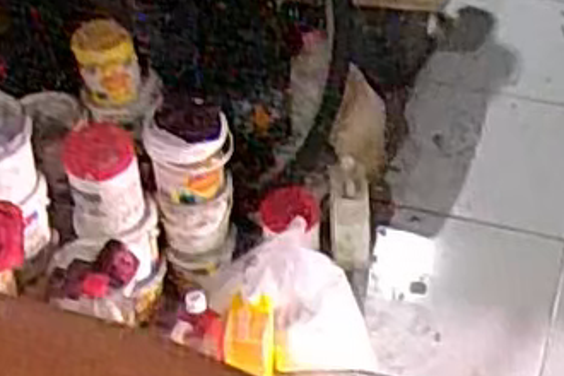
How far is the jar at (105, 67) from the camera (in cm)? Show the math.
Edges: (105, 18), (105, 106)
Real size ≈ 14.4 cm
Size in pixels = 106 - 18 = 88 px
Focal length ≈ 1070 px
Depth = focal length × real size / size in pixels = 1070 × 14.4 / 88 = 175.1 cm
